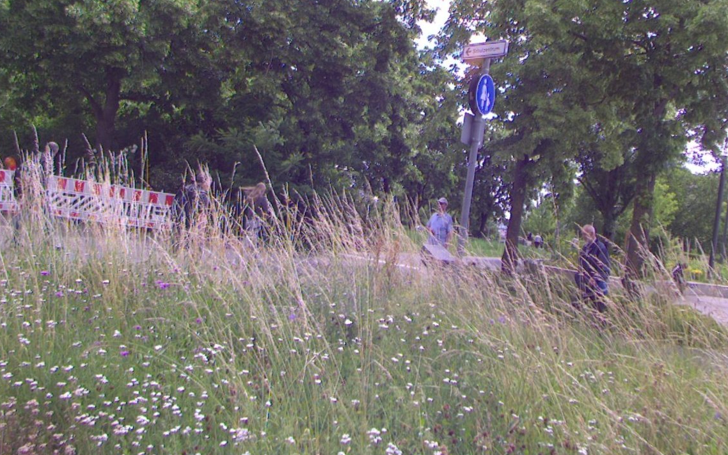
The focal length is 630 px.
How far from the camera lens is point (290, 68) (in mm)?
17759

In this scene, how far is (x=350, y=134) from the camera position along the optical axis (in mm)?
18888

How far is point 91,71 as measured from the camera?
53.5 ft

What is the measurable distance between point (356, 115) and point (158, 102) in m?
6.24

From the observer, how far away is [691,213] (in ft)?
238

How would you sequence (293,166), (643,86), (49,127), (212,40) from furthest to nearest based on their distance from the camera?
1. (49,127)
2. (212,40)
3. (293,166)
4. (643,86)

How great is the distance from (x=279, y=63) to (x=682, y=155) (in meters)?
11.0

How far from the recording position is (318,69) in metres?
18.4

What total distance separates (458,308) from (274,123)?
1116cm

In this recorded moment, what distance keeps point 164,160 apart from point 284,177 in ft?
16.5

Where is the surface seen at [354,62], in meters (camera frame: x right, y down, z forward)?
(-0.26, -4.53, 17.86)

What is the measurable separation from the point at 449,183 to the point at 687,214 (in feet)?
143

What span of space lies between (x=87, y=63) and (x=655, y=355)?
584 inches

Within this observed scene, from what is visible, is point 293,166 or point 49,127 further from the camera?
point 49,127

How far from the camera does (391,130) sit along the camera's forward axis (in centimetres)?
1984

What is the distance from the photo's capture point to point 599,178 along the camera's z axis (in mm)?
27398

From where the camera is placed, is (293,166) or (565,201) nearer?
(293,166)

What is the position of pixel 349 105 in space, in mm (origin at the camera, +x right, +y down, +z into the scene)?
(-408, -3347, 17981)

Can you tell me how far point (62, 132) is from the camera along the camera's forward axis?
18779mm

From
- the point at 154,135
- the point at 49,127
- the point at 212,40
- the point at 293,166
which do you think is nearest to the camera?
the point at 293,166

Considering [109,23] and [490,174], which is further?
[490,174]

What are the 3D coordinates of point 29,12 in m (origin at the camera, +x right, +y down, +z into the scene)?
(-8.37, -5.19, 15.90)

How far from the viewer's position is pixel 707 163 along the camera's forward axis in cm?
2594
